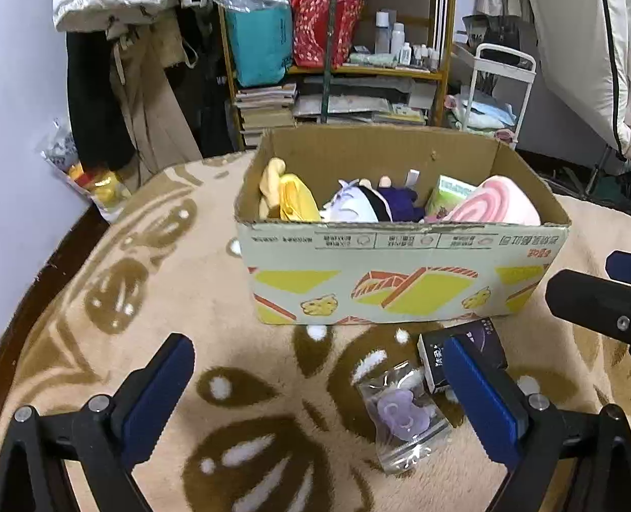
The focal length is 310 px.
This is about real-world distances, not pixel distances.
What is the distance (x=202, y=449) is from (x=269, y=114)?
3.125 feet

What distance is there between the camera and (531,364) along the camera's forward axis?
0.715 feet

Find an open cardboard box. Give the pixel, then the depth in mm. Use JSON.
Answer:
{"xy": [399, 268], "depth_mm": 199}

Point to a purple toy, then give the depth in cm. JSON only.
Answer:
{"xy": [402, 417], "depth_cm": 19.8}

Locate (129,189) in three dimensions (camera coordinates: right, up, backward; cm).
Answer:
(-63.0, 22.1, -90.2)

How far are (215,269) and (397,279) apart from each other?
17.9 cm

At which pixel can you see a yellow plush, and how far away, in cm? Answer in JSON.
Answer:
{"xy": [285, 195], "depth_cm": 22.0}

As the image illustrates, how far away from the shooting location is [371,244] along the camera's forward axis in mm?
182

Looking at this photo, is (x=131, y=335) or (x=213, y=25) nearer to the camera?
(x=131, y=335)

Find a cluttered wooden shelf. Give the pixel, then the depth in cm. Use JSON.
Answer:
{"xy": [339, 20], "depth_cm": 69.7}

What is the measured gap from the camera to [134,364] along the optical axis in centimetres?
23.2

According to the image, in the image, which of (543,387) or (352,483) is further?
(543,387)

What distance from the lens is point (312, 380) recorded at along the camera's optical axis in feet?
0.737

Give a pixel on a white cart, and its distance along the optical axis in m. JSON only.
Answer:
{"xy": [495, 91], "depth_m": 0.872}

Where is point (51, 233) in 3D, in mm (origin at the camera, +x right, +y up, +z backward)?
(-942, 75, -815)

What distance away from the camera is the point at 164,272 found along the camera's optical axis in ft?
0.996

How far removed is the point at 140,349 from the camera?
24.3 centimetres

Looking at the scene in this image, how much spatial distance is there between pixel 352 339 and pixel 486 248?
0.126 m

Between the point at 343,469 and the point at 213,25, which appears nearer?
the point at 343,469

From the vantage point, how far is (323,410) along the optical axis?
0.209m

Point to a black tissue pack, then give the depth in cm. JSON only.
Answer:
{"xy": [487, 339], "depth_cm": 21.0}

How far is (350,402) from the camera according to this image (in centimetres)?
21.3

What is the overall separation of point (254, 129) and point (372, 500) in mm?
1027
